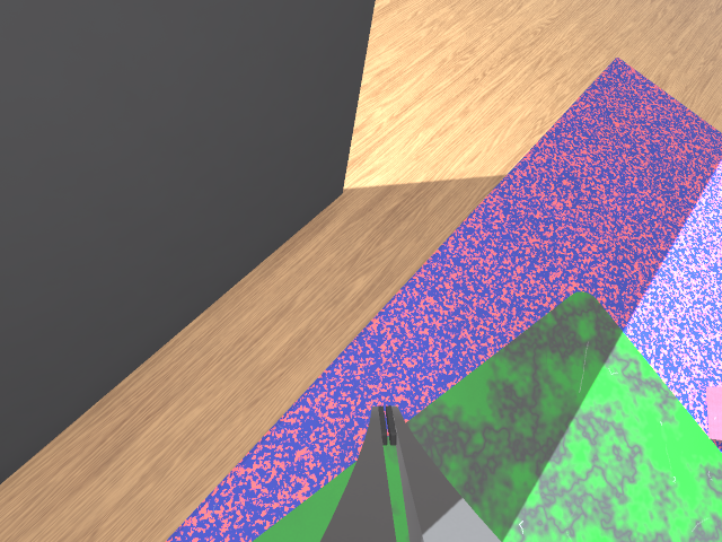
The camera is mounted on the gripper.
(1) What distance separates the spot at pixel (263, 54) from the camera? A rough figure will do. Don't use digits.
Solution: three hundred ninety-five millimetres
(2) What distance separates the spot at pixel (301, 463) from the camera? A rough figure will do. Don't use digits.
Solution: one hundred seventy-seven millimetres
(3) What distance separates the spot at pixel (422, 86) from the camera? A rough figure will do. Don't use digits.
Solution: one thousand one hundred forty millimetres
